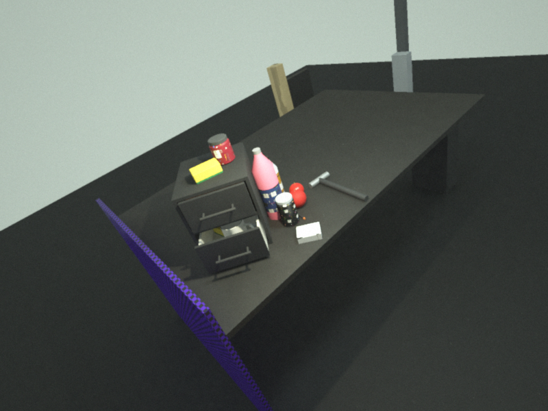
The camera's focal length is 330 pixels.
<question>Estimate depth: the hammer seen at x=337, y=187.</question>
<answer>As far as I can tell, the hammer seen at x=337, y=187 is 4.6 ft from the camera.</answer>
<question>If I'm looking through this camera, how far away is the jar seen at x=287, y=209?</question>
<answer>The picture puts the jar seen at x=287, y=209 at a depth of 4.1 ft.</answer>
<question>How far back from the lens is the sponge seen at x=205, y=170?</question>
<answer>The sponge seen at x=205, y=170 lies at roughly 3.7 ft from the camera.</answer>
<question>In three-dimensional space, how far apart are the sponge seen at x=205, y=170 and the jar seen at x=287, y=209?</question>
<answer>The actual distance between the sponge seen at x=205, y=170 and the jar seen at x=287, y=209 is close to 1.1 ft.</answer>
<question>What's the camera depth reading for the surface at x=297, y=191?</question>
<answer>From where the picture was taken, the surface at x=297, y=191 is about 4.5 ft away.</answer>
<question>Which one is deeper in the image, the surface at x=355, y=192 or the surface at x=444, y=102?</question>
<answer>Of the surface at x=444, y=102 and the surface at x=355, y=192, the one farther from the camera is the surface at x=444, y=102.</answer>
<question>Can you tell how much farther the camera is from the surface at x=127, y=230 than from the surface at x=227, y=266?</question>
<answer>How much farther the surface at x=127, y=230 is than the surface at x=227, y=266 from the camera: 0.6 ft.</answer>
<question>Quick one: depth of the surface at x=210, y=168?</question>
<answer>The range from the camera to the surface at x=210, y=168 is 3.7 ft.</answer>
